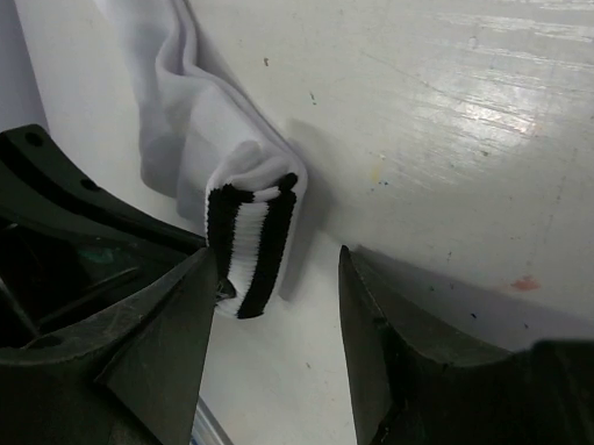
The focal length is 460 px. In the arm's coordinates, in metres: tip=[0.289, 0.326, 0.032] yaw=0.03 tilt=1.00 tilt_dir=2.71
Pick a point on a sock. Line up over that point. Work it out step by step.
Sock: pixel (262, 184)
Spot straight below the gripper: (322, 242)
Gap right in the image ≈ -0.008 m
Gap up in the image ≈ 0.024 m
Image right, in the arm's axes = (cos(yaw), sin(yaw)) = (cos(0.03), sin(0.03)) = (1.000, 0.030)
Image up, in the arm's axes = (-sin(yaw), cos(yaw)) = (-0.030, 1.000)
Move = gap right * image right + gap up * image up = -0.008 * (1.000, 0.030) + 0.024 * (-0.030, 1.000) = (-0.009, 0.024) m
New position = tip + move = (0.289, 0.326) + (-0.009, 0.024) = (0.280, 0.350) m
Length of the move = sqrt((-0.009)^2 + 0.024^2) = 0.026 m
Lined up already (within 0.02 m)? 0.026 >= 0.02, so no
